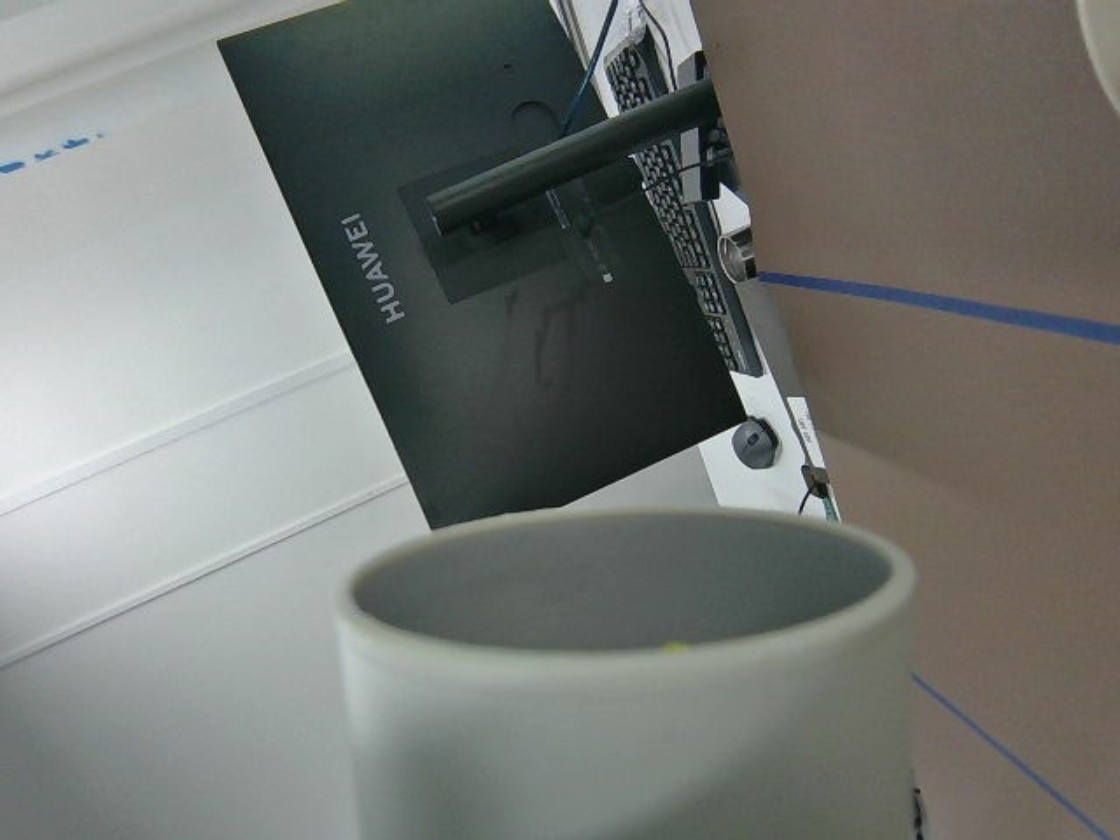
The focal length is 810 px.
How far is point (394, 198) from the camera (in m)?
0.747
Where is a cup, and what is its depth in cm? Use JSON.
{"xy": [597, 674], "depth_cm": 8.4}
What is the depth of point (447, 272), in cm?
74.2
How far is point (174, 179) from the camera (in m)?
2.189
